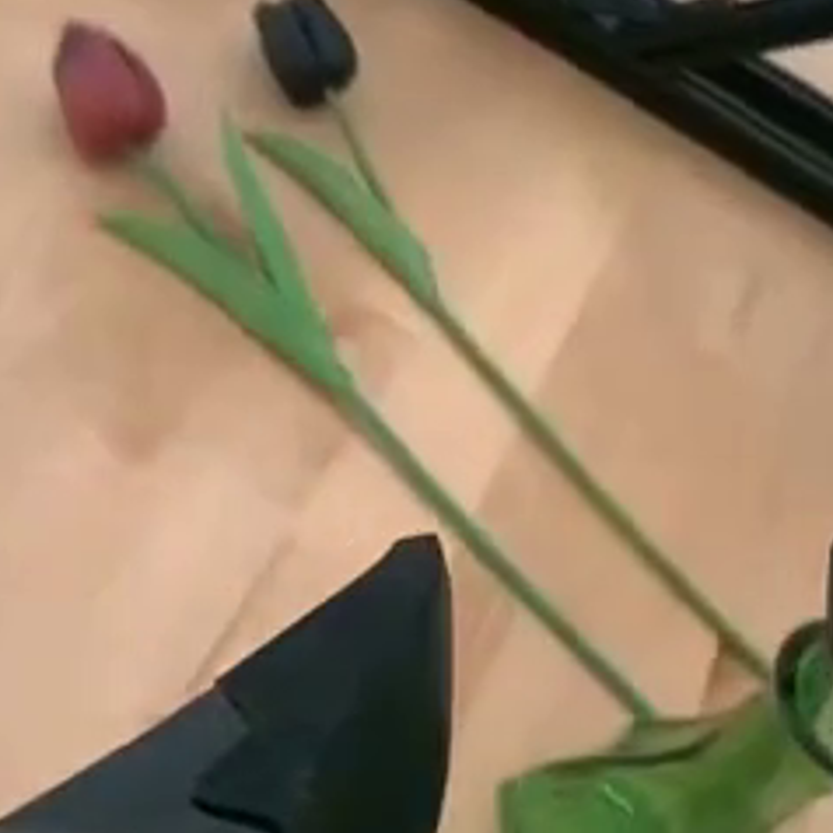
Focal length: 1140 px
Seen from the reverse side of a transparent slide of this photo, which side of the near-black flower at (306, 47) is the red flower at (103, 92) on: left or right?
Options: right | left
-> right
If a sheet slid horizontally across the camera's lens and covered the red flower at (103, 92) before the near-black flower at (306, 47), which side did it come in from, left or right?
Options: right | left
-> left
